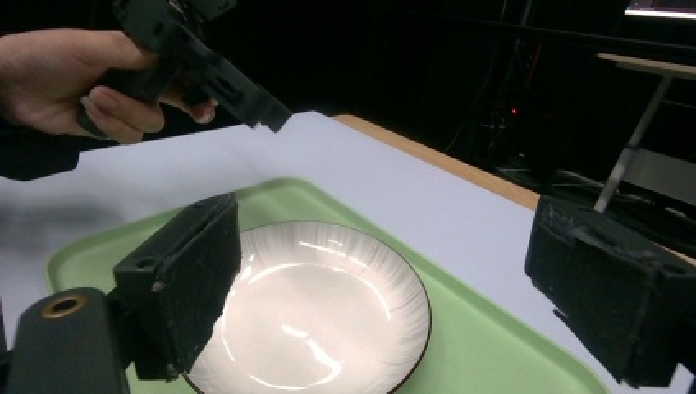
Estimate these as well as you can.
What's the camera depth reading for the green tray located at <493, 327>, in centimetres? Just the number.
28.3
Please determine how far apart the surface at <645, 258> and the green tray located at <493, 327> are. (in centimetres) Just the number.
25.0
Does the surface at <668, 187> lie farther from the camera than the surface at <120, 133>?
yes
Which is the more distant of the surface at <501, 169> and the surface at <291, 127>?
surface at <501, 169>
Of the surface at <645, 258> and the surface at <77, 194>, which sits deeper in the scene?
surface at <77, 194>
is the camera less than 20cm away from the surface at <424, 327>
no
